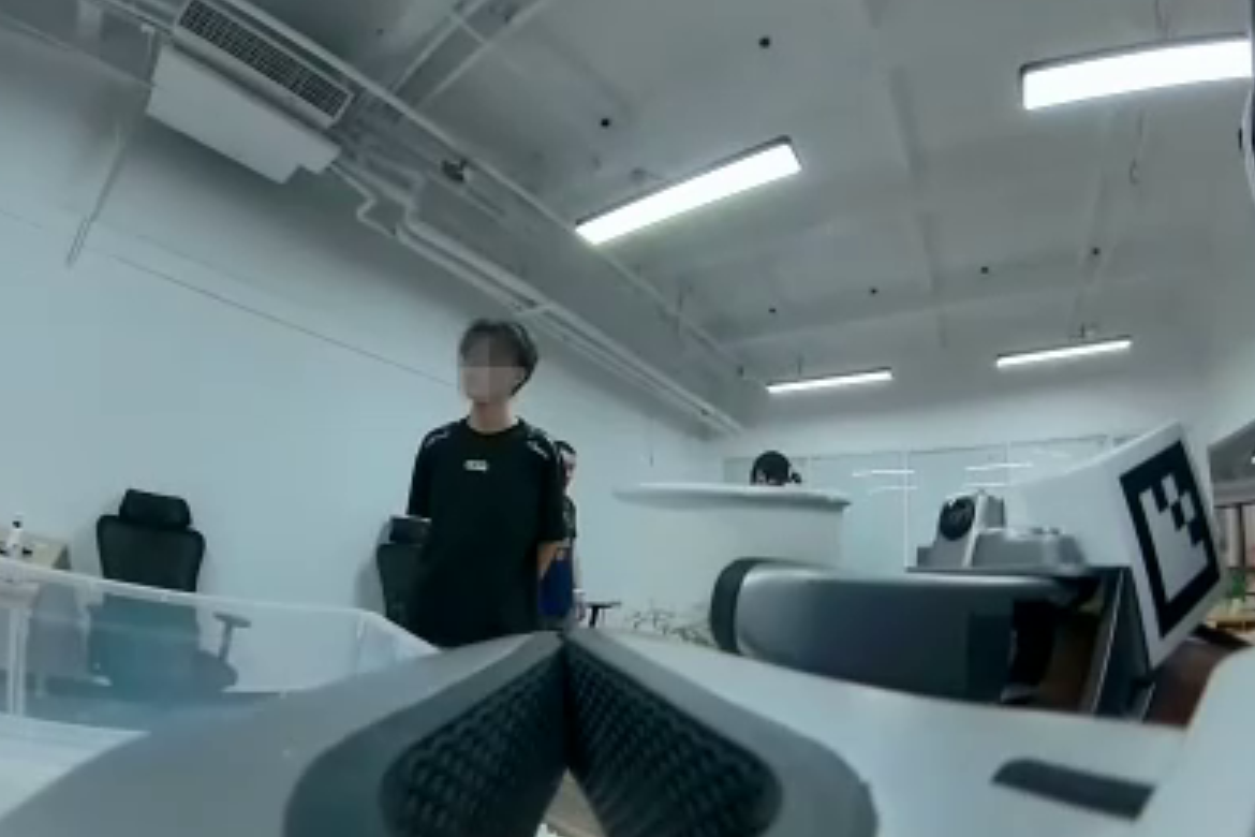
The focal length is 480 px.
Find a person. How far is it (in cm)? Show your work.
Pixel: (490, 503)
Opposite edges: (410, 481), (565, 485)
Size in the image = sqrt((565 - 410)^2 + (485 - 481)^2) = 155 px
True size: about 47.8 cm
Distance from the camera = focal length * true size / size in the image = 480 * 47.8 / 155 = 148.0 cm
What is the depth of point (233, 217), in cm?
230.1
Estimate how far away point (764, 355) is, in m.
5.591
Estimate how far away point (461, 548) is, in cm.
133.9
